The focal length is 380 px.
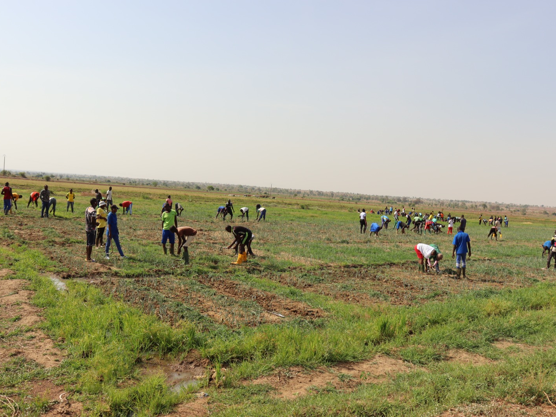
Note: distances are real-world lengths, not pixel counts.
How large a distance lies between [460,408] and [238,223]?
75.9ft

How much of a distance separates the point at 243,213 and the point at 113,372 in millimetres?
22972

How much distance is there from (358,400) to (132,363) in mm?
3399

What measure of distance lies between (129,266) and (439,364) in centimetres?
920

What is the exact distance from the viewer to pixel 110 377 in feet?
17.1

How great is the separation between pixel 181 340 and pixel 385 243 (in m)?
17.6

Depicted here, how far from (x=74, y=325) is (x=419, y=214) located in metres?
27.6

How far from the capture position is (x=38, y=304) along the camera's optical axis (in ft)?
25.6

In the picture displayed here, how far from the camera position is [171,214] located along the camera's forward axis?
13439 mm

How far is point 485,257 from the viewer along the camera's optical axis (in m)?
19.4

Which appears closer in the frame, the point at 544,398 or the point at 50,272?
the point at 544,398

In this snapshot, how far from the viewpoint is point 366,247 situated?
19720 mm

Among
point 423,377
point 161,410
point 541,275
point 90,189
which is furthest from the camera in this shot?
point 90,189

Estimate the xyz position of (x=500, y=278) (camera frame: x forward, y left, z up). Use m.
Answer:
(13.99, -8.28, -2.60)

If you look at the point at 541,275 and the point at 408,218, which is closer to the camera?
the point at 541,275

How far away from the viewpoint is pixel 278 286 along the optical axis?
10.4 m

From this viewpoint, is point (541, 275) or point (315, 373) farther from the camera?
point (541, 275)

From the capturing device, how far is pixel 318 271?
13114 mm

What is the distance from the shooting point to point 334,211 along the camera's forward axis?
60.6 meters

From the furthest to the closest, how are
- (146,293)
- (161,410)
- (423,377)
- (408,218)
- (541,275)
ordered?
(408,218) > (541,275) > (146,293) > (423,377) > (161,410)

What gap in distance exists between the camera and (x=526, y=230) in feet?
143

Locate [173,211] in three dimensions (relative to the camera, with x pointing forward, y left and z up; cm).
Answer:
(1402, 389, -10)

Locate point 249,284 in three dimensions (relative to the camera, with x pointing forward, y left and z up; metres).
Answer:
(10.58, 0.80, -2.15)
